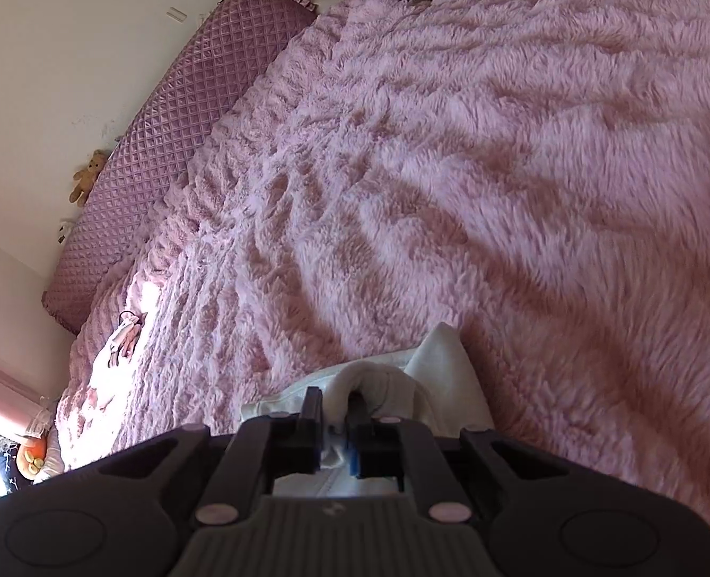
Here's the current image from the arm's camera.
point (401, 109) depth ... 17.1 in
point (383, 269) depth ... 11.3 in
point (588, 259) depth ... 6.1 in
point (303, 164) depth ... 26.1 in
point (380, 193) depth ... 14.0 in
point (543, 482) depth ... 2.4 in
